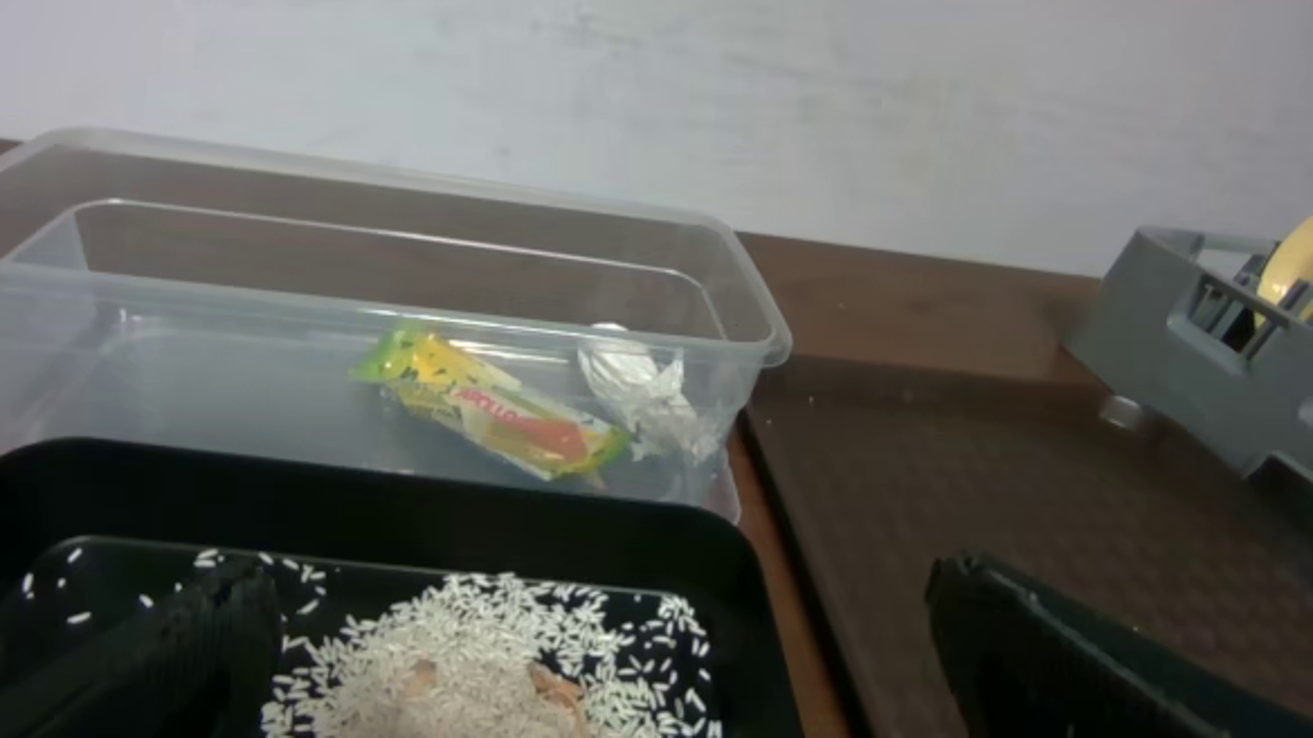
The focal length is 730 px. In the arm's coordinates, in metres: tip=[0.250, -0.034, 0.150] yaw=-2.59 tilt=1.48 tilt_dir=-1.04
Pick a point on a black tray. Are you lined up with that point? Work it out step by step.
Black tray: pixel (140, 502)
Spot straight below the gripper: below the picture
Error right in the picture ≈ -0.140 m
Error up in the picture ≈ 0.128 m
Picture right, in the arm's axes = (cos(yaw), sin(yaw)) = (cos(-2.59), sin(-2.59)) = (-0.852, -0.524)
Picture up, in the arm's axes = (-sin(yaw), cos(yaw)) = (0.524, -0.852)
Move = error right · picture right + error up · picture up = -0.140 · (-0.852, -0.524) + 0.128 · (0.524, -0.852) = (0.186, -0.036) m
New position = tip + move = (0.250, -0.034) + (0.186, -0.036) = (0.436, -0.070) m
Length of the move = √(0.186² + (-0.036)²) = 0.189 m
Lined up (within 0.02 m)? 0.189 ≥ 0.02, so no
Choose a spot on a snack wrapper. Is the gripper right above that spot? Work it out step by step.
Snack wrapper: pixel (450, 388)
Spot straight below the gripper: below the picture
Error right in the picture ≈ -0.036 m
Error up in the picture ≈ 0.156 m
Picture right, in the arm's axes = (cos(yaw), sin(yaw)) = (cos(-2.59), sin(-2.59)) = (-0.852, -0.524)
Picture up, in the arm's axes = (-sin(yaw), cos(yaw)) = (0.524, -0.852)
Move = error right · picture right + error up · picture up = -0.036 · (-0.852, -0.524) + 0.156 · (0.524, -0.852) = (0.112, -0.114) m
New position = tip + move = (0.250, -0.034) + (0.112, -0.114) = (0.362, -0.148) m
Length of the move = √(0.112² + (-0.114)²) = 0.160 m
Lined up (within 0.02 m)? 0.160 ≥ 0.02, so no
